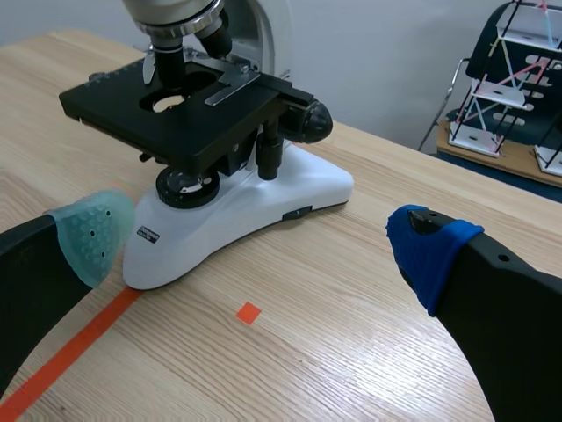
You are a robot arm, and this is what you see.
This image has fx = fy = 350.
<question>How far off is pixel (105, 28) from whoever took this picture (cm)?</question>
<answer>134.4cm</answer>
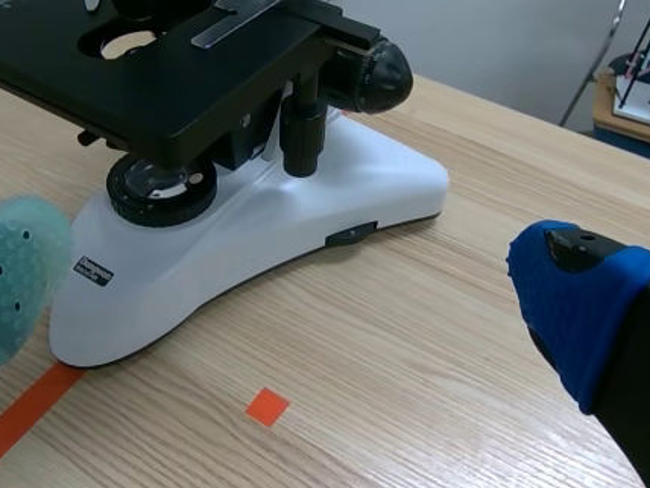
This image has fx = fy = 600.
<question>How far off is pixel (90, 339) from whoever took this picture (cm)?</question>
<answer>34.3cm</answer>
